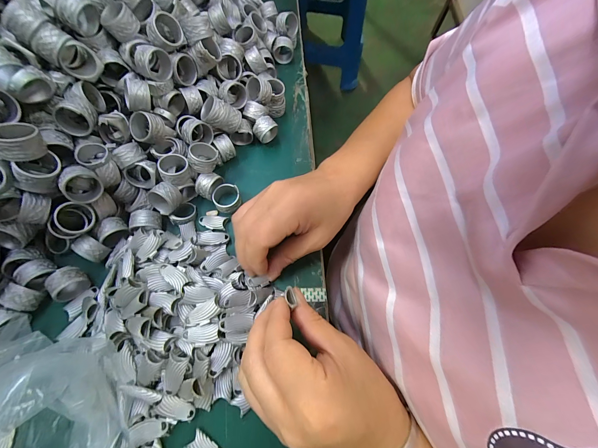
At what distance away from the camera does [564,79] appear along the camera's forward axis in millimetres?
129

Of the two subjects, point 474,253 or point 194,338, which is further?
point 194,338

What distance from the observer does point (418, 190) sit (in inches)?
7.63

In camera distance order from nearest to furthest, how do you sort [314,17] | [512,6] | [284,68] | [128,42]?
1. [512,6]
2. [128,42]
3. [284,68]
4. [314,17]

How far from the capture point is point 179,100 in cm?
27.3

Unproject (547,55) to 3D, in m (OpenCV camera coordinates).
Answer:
(0.126, -0.086, 0.132)

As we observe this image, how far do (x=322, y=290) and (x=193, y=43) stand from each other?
0.889ft

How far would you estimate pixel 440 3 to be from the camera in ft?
4.39

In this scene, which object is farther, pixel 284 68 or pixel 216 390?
pixel 284 68

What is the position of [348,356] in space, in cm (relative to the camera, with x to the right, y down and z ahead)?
(3.1, 8.4, 16.4)

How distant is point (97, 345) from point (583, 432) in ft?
0.94

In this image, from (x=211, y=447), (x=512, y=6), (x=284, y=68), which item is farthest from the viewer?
(x=284, y=68)

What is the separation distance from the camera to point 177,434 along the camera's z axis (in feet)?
0.65

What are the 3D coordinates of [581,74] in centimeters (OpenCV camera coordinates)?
(13.4, -7.1, 12.3)

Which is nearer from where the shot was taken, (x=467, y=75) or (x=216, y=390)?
(x=467, y=75)

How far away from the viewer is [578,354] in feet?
0.37

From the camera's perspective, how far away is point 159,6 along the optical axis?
0.26m

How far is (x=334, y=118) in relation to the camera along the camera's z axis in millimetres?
1314

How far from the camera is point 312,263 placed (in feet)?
0.85

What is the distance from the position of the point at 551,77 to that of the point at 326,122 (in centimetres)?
126.0

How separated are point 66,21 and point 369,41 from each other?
48.38 inches

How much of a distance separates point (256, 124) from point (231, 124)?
0.03 m

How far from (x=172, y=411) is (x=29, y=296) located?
15.6 cm
